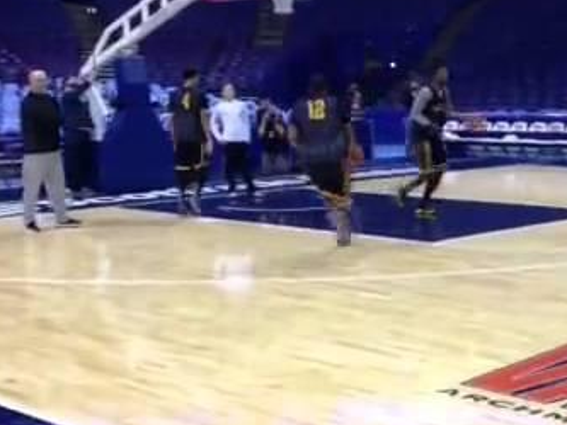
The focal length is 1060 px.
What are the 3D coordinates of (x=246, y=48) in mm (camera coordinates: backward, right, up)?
(-26723, -948, 4160)

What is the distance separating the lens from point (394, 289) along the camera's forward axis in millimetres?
6763

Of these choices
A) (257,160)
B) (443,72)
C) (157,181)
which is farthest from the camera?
(257,160)

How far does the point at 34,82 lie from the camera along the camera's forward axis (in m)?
9.54

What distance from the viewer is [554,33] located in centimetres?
2387

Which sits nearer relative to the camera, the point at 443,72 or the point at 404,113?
the point at 443,72

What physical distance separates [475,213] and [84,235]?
3.82 m

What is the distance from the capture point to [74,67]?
2413 centimetres

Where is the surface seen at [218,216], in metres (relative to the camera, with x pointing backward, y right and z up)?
(-10.53, -0.64, -0.04)

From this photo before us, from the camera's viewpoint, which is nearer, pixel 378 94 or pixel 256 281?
pixel 256 281

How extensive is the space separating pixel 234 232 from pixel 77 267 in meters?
1.97

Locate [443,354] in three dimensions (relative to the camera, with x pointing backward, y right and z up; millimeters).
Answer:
(-5181, 785, -697)

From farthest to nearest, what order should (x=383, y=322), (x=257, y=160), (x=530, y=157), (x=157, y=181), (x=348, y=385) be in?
(x=530, y=157), (x=257, y=160), (x=157, y=181), (x=383, y=322), (x=348, y=385)

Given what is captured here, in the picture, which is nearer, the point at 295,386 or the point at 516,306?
the point at 295,386

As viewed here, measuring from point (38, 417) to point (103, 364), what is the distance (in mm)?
819

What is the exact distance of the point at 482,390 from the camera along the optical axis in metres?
4.59

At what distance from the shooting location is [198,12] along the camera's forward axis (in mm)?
27857

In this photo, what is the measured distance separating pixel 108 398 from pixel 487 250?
431 cm

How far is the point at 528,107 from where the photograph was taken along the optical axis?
2135 cm

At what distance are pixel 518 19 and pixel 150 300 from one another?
20.4 metres

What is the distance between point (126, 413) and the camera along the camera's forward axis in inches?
172

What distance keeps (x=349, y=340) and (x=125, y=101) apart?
793 centimetres

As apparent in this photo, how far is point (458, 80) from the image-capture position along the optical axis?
24241mm
